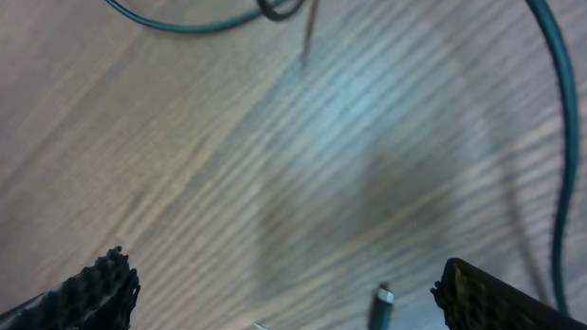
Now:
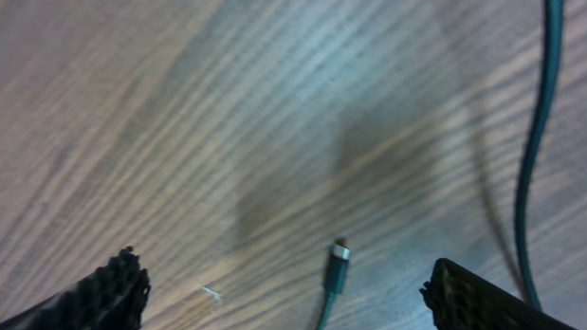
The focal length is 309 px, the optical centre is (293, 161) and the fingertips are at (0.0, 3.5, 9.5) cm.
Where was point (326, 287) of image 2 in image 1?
[371, 328]
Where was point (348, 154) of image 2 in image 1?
[392, 205]
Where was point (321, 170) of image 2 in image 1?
[368, 219]
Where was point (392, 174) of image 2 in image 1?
[432, 225]
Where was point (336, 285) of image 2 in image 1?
[380, 327]
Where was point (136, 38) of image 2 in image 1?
[207, 102]
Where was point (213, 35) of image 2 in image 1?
[273, 101]
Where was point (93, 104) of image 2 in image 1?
[166, 156]
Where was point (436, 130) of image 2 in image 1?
[473, 186]
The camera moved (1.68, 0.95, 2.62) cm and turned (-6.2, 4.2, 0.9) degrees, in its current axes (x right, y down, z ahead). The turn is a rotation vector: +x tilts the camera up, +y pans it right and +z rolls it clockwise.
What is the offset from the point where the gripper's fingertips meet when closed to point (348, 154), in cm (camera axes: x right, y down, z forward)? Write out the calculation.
Match in image 1: (392, 205)
Lens distortion: small
Corrected for the turn = (392, 205) rotated by (6.2, -4.2, -0.9) degrees = (367, 169)
Disparity in x = 367 - 348 = 19 px
Pixels from centre = 367 - 293 = 74 px
Depth = (focal length * move right - pixels from centre * move ahead) / disparity = (309 * 1.68 - 74 * 2.62) / 19 = (519.12 - 193.88) / 19 = 325.24 / 19 = 17.1 cm
Right of the camera = (x - centre x) * depth / focal length = (348 - 293) * 17.1 / 309 = 3.0 cm
Down from the camera = (y - centre y) * depth / focal length = (154 - 161) * 17.1 / 309 = -0.4 cm
Offset = (right, down, depth) - fingertips = (3.0, -0.4, 17.1) - (0.0, 3.5, 9.5) = (3.0, -3.9, 7.6) cm
Between the fingers? no
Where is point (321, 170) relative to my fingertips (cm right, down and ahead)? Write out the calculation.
Match in image 1: (368, 219)
Lens distortion: small
Corrected for the turn = (368, 219) rotated by (6.2, -4.2, -0.9) degrees = (344, 183)
Disparity in x = 344 - 321 = 23 px
Pixels from centre = 344 - 293 = 51 px
Depth = (focal length * move right - pixels from centre * move ahead) / disparity = (309 * 1.68 - 51 * 2.62) / 23 = (519.12 - 133.62) / 23 = 385.5 / 23 = 16.8 cm
Right of the camera = (x - centre x) * depth / focal length = (321 - 293) * 16.8 / 309 = 1.5 cm
Down from the camera = (y - centre y) * depth / focal length = (170 - 161) * 16.8 / 309 = 0.5 cm
Offset = (right, down, depth) - fingertips = (1.5, 0.5, 16.8) - (0.0, 3.5, 9.5) = (1.5, -3.0, 7.3) cm
Between the fingers? no
